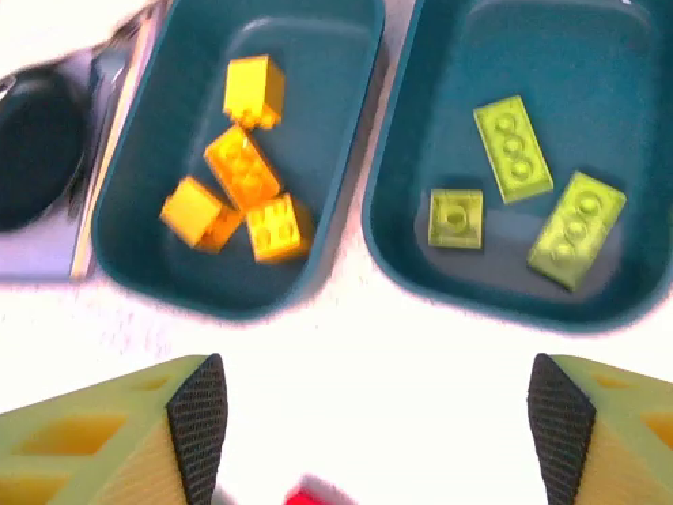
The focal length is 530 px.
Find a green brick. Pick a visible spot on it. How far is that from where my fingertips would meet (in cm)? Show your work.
Where the fingertips would meet: at (378, 381), depth: about 9.3 cm
Green brick: at (563, 253), depth: about 31.6 cm
Forward = object depth - fingertip depth = 31.6 - 9.3 = 22.3 cm
Right of the fingertips: about 11.3 cm
Down from the fingertips: about 0.7 cm
Total distance = sqrt(forward^2 + right^2 + down^2) = sqrt(22.3^2 + 11.3^2 + 0.7^2) = 25.0 cm
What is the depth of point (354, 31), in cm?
40.4
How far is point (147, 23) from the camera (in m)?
0.458
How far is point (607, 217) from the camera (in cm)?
31.4
